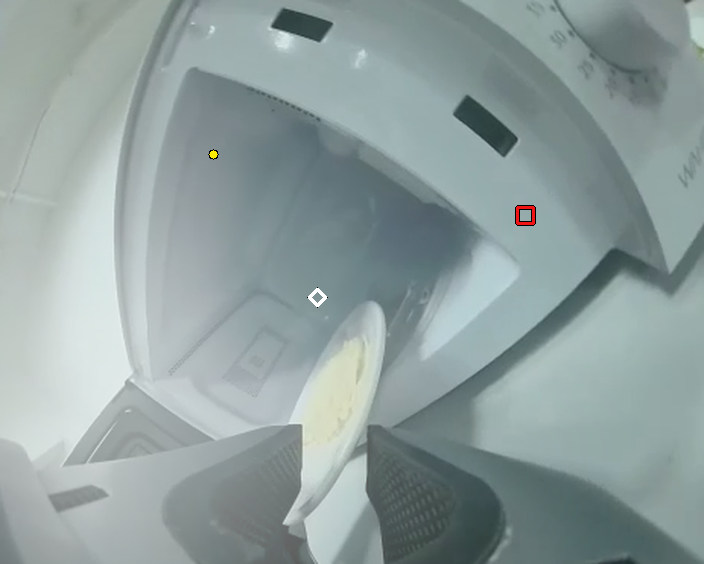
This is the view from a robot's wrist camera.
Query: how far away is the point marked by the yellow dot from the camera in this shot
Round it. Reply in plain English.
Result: Maybe 5 inches.
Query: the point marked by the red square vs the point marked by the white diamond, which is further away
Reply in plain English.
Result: That's the point marked by the white diamond.
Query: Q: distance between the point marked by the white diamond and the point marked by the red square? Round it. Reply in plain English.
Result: Straight line: 14 inches.
